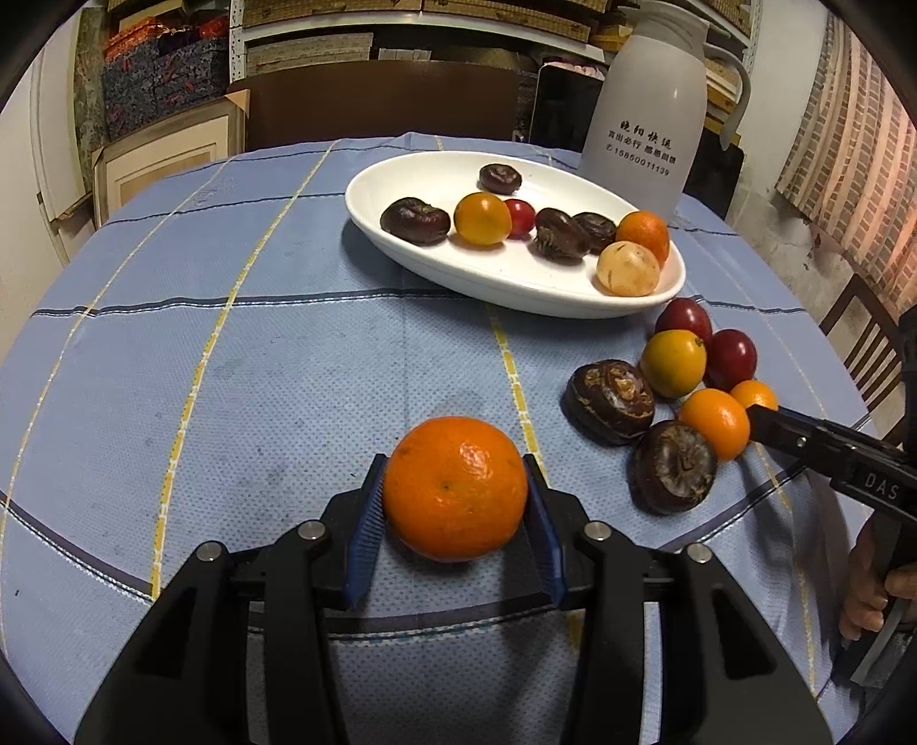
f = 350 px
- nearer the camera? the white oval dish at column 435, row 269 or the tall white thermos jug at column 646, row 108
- the white oval dish
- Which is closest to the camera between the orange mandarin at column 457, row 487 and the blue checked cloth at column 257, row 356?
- the orange mandarin
